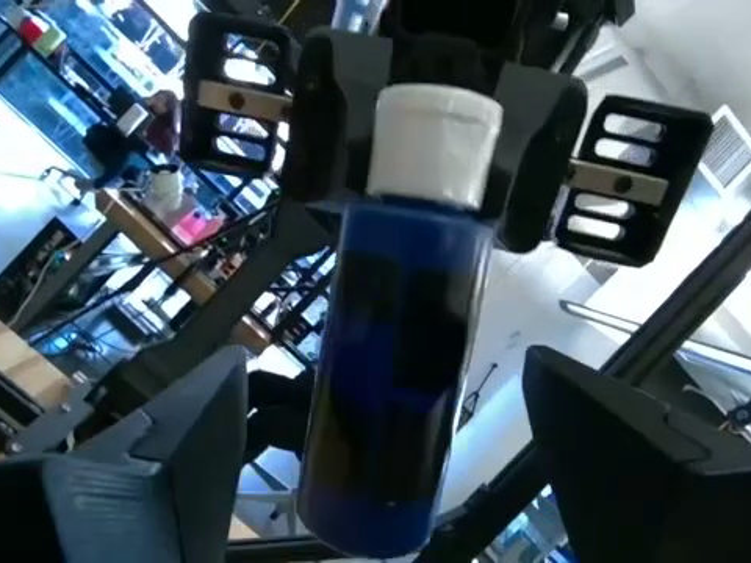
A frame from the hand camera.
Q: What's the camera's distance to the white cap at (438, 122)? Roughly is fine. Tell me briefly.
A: The distance between the lens and the white cap at (438, 122) is 10 centimeters.
